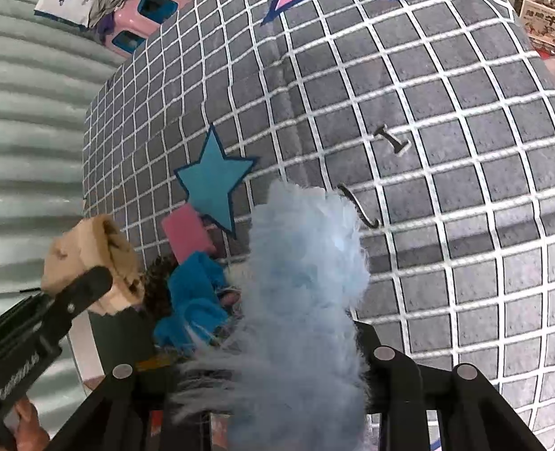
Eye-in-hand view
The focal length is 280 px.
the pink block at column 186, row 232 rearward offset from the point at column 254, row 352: 21.3 cm
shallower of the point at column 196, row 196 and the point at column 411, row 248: The point at column 411, row 248
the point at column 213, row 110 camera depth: 27.7 cm
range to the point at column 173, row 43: 31.5 cm
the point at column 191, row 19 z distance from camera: 29.6 cm
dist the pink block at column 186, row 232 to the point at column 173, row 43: 27.8 cm
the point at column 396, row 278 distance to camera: 19.2 cm
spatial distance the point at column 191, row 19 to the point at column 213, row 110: 17.6 cm
